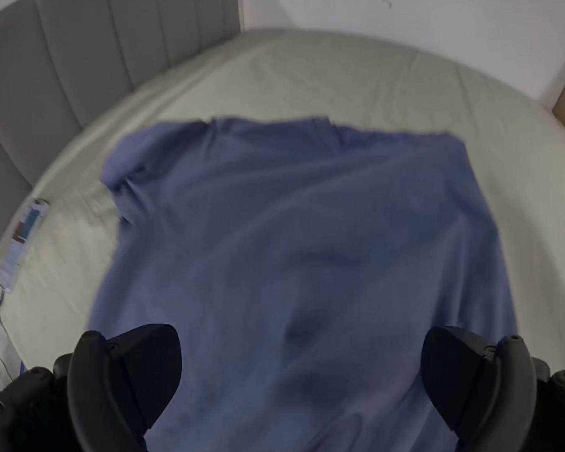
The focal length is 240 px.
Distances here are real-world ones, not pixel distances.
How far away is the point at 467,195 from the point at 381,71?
0.387 metres

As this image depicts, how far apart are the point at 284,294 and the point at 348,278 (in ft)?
0.170

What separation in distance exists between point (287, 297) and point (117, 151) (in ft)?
0.862

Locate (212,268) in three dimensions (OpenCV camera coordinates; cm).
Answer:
(-5.8, 3.5, 19.0)

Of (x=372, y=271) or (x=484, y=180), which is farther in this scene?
(x=484, y=180)

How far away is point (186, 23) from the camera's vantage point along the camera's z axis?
49.1 centimetres

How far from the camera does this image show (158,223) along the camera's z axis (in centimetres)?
21.1

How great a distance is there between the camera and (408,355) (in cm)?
14.1

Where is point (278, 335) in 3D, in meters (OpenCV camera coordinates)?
(-0.004, 0.077, 0.157)

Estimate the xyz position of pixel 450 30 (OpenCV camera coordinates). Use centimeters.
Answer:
(62.5, -74.8, 53.4)

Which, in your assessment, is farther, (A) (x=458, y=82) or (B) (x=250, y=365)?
(A) (x=458, y=82)

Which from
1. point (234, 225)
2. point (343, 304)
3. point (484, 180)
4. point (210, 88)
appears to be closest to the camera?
point (343, 304)

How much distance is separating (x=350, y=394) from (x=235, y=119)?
1.078 ft

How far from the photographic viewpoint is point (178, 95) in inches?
14.75

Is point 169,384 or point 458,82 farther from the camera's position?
point 458,82

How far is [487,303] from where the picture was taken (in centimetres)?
15.3

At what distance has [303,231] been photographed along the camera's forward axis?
0.201 meters

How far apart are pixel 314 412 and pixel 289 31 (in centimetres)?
101.5

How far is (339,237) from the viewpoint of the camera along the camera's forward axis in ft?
0.654

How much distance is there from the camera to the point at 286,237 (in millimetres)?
200

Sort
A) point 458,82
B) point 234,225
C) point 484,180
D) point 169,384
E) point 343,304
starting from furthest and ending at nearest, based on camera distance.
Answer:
point 458,82 → point 484,180 → point 234,225 → point 343,304 → point 169,384

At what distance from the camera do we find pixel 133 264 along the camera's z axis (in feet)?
0.619

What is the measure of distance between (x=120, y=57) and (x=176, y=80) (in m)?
0.157
